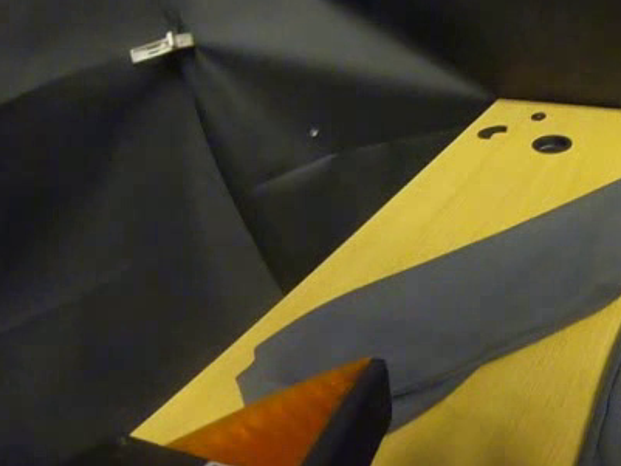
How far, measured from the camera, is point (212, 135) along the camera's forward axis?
0.78m

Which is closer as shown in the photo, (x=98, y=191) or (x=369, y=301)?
(x=369, y=301)

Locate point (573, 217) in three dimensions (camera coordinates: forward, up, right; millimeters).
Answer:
(432, 12, 253)

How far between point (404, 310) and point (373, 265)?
9.5 centimetres

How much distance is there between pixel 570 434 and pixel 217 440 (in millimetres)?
249

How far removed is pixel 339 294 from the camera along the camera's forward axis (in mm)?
473

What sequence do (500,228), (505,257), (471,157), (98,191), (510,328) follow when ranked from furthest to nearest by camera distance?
(98,191)
(471,157)
(500,228)
(505,257)
(510,328)

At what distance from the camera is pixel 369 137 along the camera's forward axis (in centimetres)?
82.7

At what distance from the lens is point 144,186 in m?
0.74

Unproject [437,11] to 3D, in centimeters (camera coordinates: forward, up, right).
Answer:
(63.3, 36.2, 16.7)

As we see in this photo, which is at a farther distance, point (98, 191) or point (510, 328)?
point (98, 191)

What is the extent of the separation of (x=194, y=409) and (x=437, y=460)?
205 mm

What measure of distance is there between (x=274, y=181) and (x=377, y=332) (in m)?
0.49

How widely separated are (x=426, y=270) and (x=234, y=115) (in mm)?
468

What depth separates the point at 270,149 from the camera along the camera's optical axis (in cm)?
81.3

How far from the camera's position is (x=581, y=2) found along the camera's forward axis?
0.48 meters

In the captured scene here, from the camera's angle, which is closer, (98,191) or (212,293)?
(98,191)

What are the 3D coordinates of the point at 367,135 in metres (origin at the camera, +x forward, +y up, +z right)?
(0.825, 0.187, 0.095)

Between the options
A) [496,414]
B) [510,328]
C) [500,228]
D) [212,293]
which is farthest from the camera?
[212,293]

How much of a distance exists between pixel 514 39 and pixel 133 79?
0.56 metres

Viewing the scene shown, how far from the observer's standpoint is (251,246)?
2.834 ft

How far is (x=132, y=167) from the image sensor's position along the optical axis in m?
0.72

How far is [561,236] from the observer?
0.42m
